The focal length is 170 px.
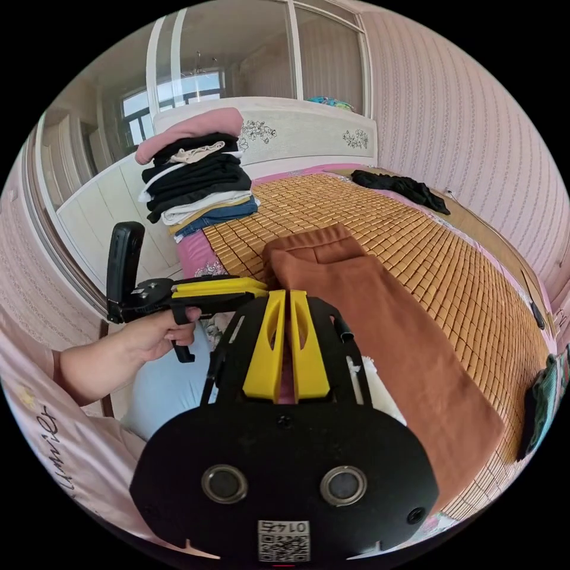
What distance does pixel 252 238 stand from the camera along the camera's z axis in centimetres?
49.7

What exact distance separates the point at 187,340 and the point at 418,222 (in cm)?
91.9

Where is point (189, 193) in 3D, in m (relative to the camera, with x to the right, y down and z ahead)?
(-0.331, -0.326, 0.449)

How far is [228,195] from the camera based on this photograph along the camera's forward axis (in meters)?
0.507

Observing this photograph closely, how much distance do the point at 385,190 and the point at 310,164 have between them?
65.3cm

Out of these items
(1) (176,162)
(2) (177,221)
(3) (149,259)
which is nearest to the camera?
(1) (176,162)

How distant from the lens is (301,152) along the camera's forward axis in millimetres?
1027

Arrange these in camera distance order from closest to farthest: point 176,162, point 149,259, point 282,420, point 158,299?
point 282,420 → point 158,299 → point 176,162 → point 149,259

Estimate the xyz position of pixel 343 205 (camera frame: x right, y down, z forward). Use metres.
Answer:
(0.248, -0.373, 0.659)

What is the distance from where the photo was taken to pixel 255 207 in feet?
1.949

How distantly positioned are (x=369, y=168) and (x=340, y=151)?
0.394 meters

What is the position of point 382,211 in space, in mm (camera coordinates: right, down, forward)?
(430, -356, 637)

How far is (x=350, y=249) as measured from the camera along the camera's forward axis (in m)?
0.340

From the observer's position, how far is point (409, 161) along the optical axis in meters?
1.196

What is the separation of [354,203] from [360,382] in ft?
2.685

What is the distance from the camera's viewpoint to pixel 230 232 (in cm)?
53.7

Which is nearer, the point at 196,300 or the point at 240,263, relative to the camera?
the point at 196,300

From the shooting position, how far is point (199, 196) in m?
0.465

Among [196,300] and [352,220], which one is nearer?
[196,300]

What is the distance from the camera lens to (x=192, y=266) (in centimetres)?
46.0

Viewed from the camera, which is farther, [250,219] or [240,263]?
[250,219]

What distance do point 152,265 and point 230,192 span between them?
4.046 ft

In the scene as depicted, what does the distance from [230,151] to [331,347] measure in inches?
26.04
